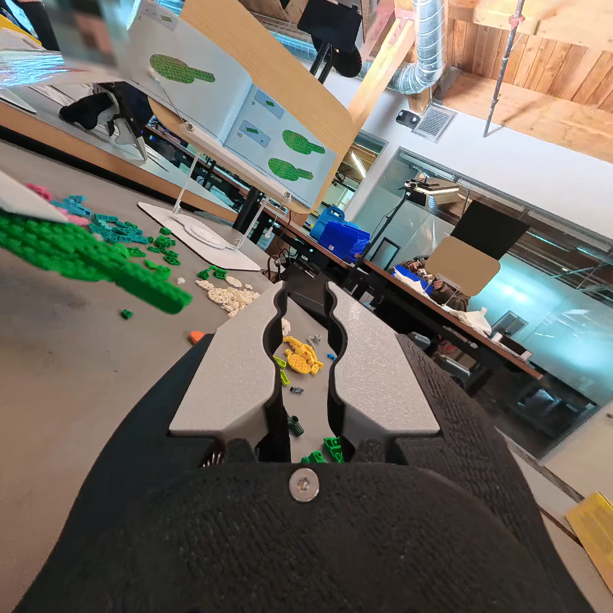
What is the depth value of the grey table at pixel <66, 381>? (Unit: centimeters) 14.9 centimeters
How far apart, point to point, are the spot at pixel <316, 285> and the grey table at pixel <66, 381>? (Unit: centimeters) 52.4 centimeters
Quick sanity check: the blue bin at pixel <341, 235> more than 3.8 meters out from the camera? Nope
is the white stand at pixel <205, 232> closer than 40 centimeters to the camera Nope
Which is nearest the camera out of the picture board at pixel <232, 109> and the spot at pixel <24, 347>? The spot at pixel <24, 347>
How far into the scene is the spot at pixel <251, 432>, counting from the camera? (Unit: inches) 2.7 inches
